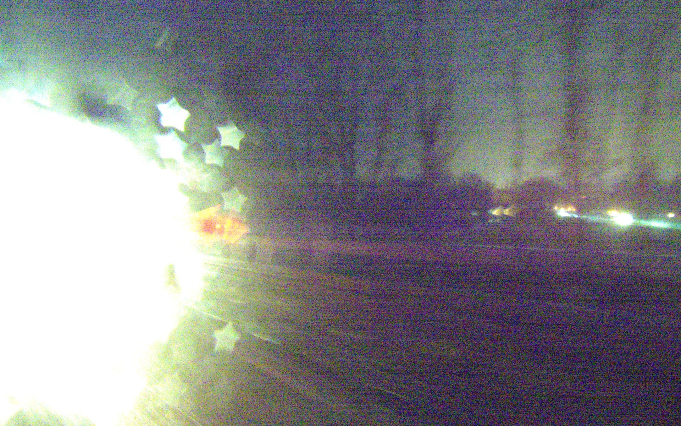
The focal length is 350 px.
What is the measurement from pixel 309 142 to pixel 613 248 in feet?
73.7

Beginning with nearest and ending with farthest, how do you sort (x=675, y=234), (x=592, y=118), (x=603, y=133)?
(x=592, y=118) < (x=675, y=234) < (x=603, y=133)

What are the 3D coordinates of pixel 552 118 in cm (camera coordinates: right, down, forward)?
(586, -244, 955)

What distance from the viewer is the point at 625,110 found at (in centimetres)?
694

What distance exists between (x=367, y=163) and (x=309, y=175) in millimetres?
4634

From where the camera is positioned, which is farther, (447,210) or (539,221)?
(539,221)

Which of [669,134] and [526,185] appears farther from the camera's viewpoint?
[526,185]

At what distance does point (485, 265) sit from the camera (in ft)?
107

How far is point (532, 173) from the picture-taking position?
73.1ft

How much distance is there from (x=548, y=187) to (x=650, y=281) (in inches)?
927

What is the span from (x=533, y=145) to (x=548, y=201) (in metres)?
15.5

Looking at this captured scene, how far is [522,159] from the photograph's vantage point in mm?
17084

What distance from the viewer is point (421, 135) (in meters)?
15.2

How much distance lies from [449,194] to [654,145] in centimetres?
385

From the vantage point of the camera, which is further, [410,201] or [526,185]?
[410,201]

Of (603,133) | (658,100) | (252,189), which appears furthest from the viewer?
(252,189)

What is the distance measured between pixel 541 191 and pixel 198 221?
222 feet

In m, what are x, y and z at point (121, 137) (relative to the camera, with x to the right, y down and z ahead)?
(-10.24, -3.46, 16.95)

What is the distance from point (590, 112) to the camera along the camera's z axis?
25.2ft

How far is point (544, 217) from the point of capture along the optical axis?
80.8 ft

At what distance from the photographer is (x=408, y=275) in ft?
69.0

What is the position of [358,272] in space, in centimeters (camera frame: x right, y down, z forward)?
(111, 285, 1698)

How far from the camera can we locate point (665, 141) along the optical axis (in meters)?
6.24
